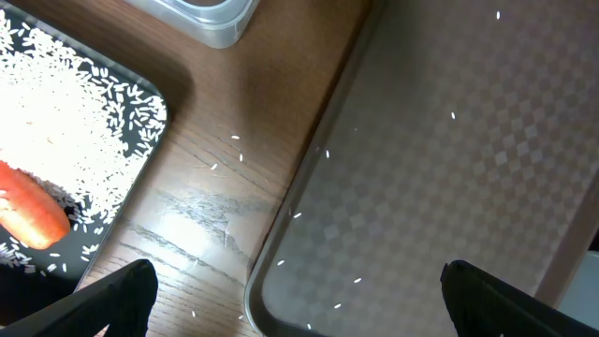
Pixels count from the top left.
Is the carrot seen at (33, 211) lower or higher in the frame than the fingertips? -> Higher
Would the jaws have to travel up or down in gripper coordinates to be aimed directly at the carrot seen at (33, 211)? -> Down
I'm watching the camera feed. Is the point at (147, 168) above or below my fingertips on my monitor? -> Above
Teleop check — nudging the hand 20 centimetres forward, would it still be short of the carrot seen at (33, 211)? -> Nope
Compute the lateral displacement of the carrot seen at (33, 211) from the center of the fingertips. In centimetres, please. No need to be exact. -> Left 18 centimetres
